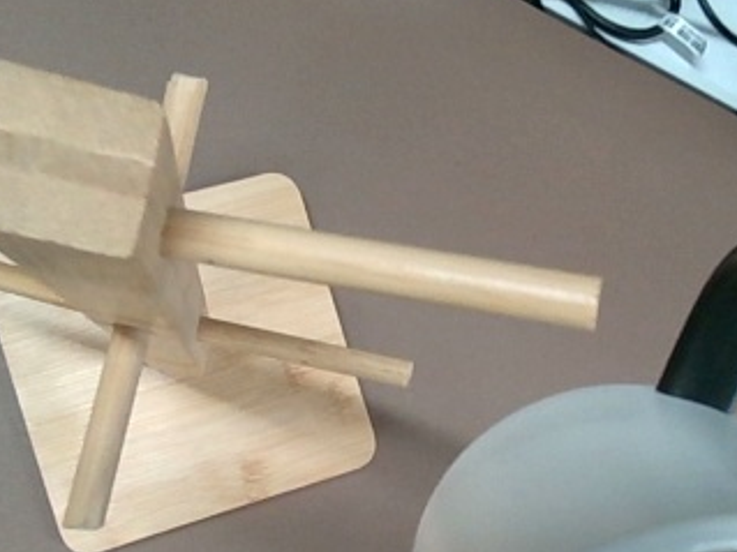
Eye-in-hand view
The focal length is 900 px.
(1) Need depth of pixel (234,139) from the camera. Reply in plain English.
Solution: Along the camera's viewing axis, pixel (234,139) is 492 mm out.
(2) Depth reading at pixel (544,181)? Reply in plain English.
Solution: Pixel (544,181) has a depth from the camera of 515 mm.
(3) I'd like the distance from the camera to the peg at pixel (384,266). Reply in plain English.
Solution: The distance between the lens and the peg at pixel (384,266) is 158 mm.
